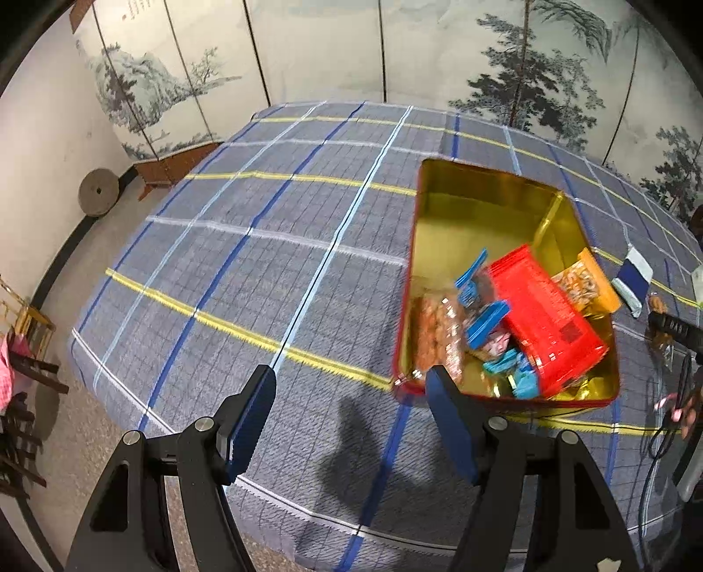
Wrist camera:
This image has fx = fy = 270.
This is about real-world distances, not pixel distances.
1. For the log: distance between point (164, 328) and point (251, 434)?
8.4 inches
2. For the log: distance between point (374, 359) and point (306, 529)?
5.4 inches
3. For the log: distance between point (380, 222) and point (327, 503)?
10.1 inches
4. Estimate depth: point (306, 529).
5.2 inches
5. distance camera point (251, 434)
3.1 inches
6. Report the depth value at point (259, 514).
5.4 inches
7. Estimate depth: point (380, 222).
10.7 inches
8. What's the range from the camera to point (164, 328)?
8.9 inches
